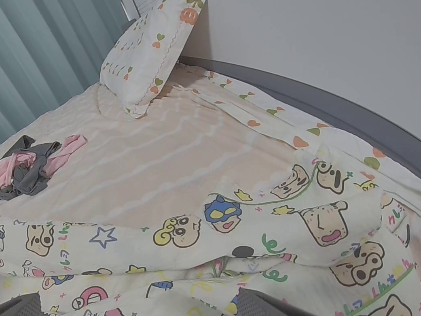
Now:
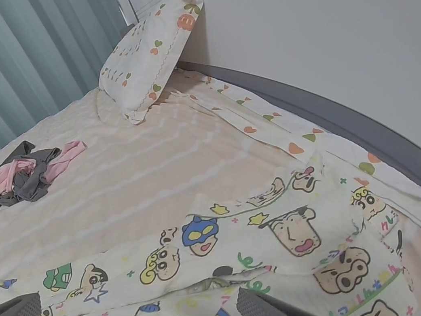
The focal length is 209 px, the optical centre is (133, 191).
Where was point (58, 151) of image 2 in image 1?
[58, 145]
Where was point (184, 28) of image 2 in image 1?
[187, 21]
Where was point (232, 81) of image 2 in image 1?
[235, 75]
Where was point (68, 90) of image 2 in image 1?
[69, 85]
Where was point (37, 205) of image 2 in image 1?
[36, 198]
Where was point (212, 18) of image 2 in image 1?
[215, 12]
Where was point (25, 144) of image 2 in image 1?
[24, 138]
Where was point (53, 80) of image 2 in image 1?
[53, 75]
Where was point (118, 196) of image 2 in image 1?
[119, 189]
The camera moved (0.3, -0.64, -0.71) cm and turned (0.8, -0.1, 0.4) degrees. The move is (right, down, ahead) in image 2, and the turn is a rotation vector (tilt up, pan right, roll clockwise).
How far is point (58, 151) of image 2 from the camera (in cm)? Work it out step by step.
Same point in image 1: (58, 145)
Lens distortion: small
With the camera's turn undone = (58, 145) rotated by (-0.8, 0.1, -0.4) degrees = (58, 149)
Disparity in y = 149 - 151 = -2 px, too small to triangulate
Estimated depth ≈ 63.5 cm
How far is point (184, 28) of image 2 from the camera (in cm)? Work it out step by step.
Same point in image 1: (187, 21)
Lens distortion: too large to triangulate
Estimated depth ≈ 46.6 cm
